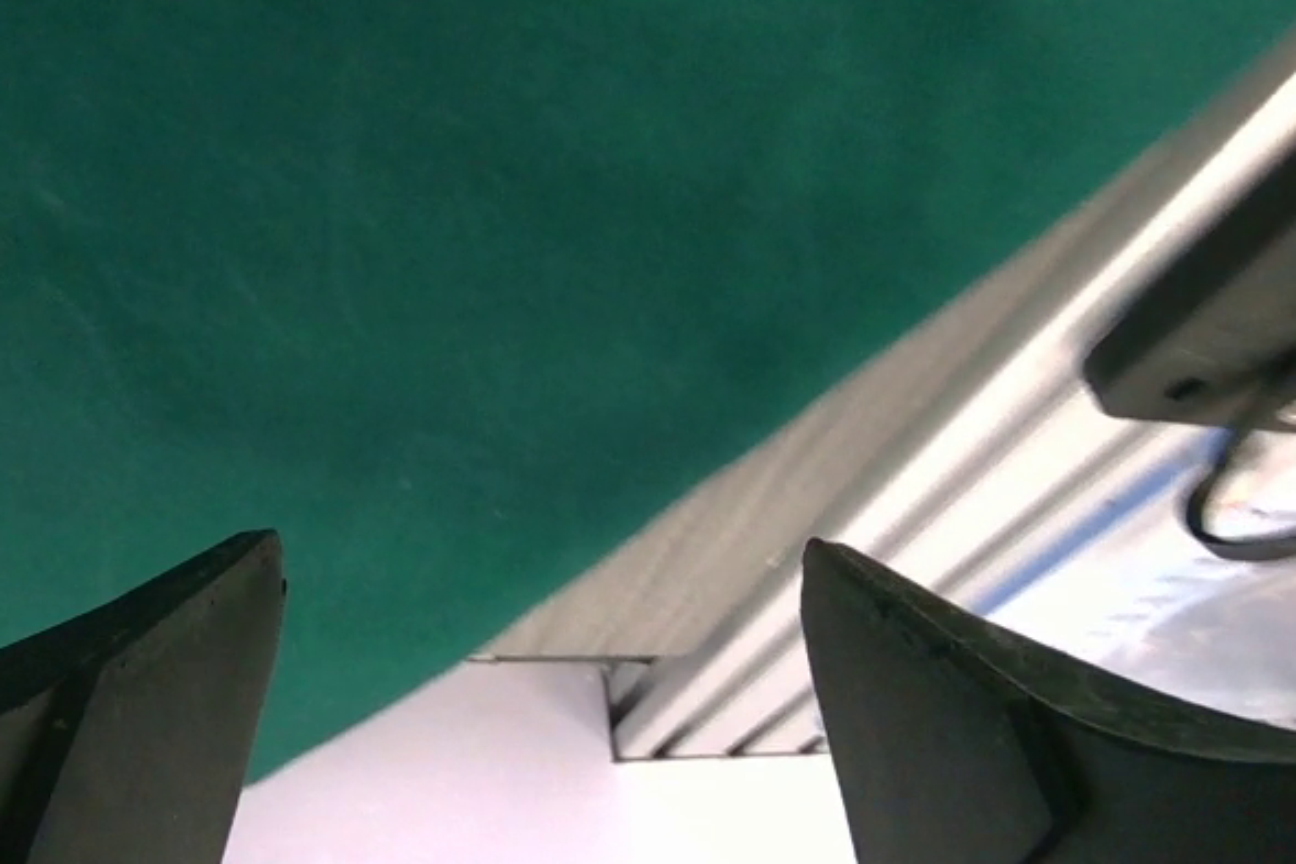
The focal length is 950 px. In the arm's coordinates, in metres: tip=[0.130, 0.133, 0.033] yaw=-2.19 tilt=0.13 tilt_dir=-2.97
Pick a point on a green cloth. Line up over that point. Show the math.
Green cloth: at (346, 225)
Spot straight below the gripper: (532, 470)
Gap right in the picture ≈ -0.022 m
Gap up in the picture ≈ 0.051 m
Picture right, in the arm's axes = (cos(yaw), sin(yaw)) = (cos(-2.19), sin(-2.19)) = (-0.580, -0.814)
Picture up, in the arm's axes = (-sin(yaw), cos(yaw)) = (0.814, -0.580)
Move = gap right · picture right + gap up · picture up = -0.022 · (-0.580, -0.814) + 0.051 · (0.814, -0.580) = (0.054, -0.012) m
Goal = tip + move = (0.130, 0.133) + (0.054, -0.012) = (0.184, 0.121) m
Length of the move = √(0.054² + (-0.012)²) = 0.055 m
Already lined up (within 0.02 m)? 0.055 ≥ 0.02, so no
